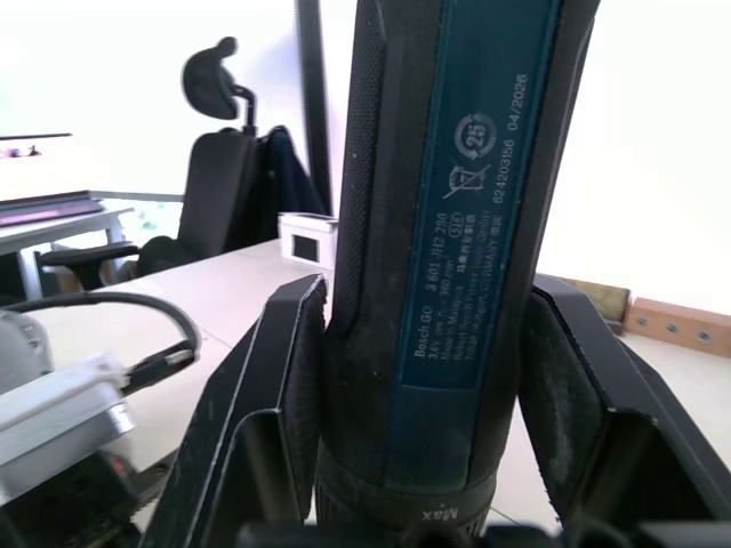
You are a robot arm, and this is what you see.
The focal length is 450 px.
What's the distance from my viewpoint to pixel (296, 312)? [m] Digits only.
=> 0.075
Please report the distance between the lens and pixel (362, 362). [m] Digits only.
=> 0.074
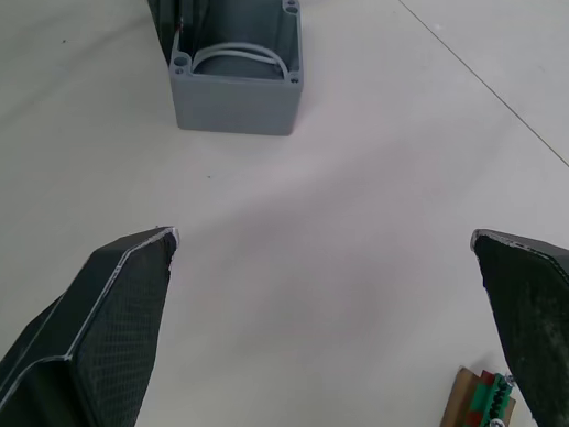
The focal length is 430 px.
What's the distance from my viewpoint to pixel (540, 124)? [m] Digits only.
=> 0.300
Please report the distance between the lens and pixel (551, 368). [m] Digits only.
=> 0.072
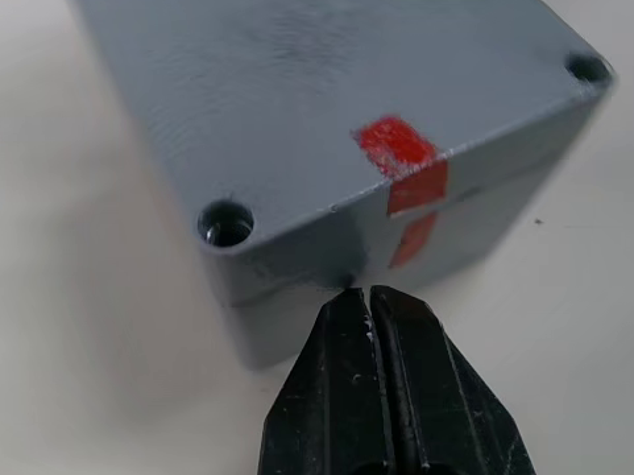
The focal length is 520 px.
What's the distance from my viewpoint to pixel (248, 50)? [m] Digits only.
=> 0.089
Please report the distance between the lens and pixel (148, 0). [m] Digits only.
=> 0.095
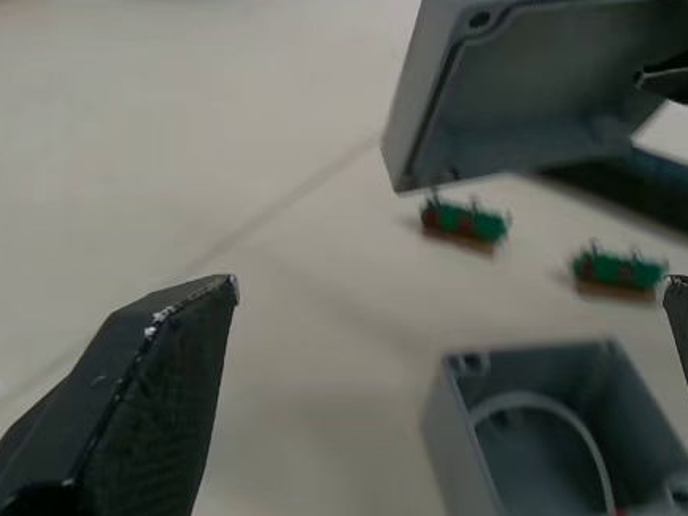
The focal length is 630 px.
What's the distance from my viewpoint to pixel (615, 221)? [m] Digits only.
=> 0.361
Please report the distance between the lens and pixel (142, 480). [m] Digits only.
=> 0.067
